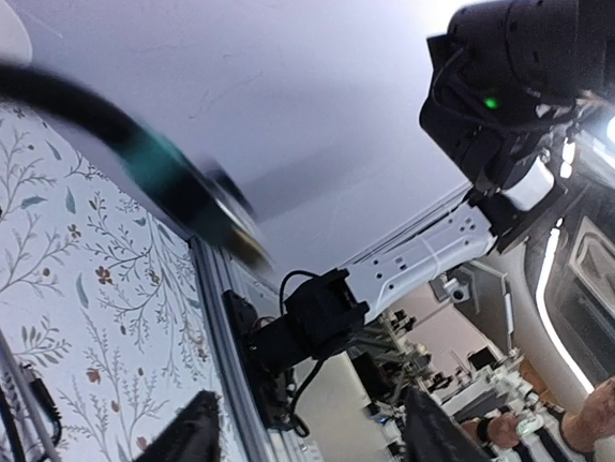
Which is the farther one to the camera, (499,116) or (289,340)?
(289,340)

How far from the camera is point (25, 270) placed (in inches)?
7.71

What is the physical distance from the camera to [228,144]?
477 millimetres

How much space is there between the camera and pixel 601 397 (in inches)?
28.06

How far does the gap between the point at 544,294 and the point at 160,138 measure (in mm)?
4798

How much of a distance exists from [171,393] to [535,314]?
508.7 cm

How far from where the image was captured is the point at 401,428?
857mm

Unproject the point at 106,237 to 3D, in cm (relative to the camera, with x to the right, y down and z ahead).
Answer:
(-19.1, 0.7, 31.2)

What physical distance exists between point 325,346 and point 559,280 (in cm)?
427.9

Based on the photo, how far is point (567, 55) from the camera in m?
0.117

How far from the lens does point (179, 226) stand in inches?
19.81

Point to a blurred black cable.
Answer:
[133, 153]

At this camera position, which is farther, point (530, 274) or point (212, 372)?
point (530, 274)

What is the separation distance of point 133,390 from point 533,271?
4849 mm

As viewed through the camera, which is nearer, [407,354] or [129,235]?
[129,235]

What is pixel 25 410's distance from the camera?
140mm

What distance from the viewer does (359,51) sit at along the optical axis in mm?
448

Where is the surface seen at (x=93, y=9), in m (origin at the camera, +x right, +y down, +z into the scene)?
(-0.231, -0.237, 0.296)
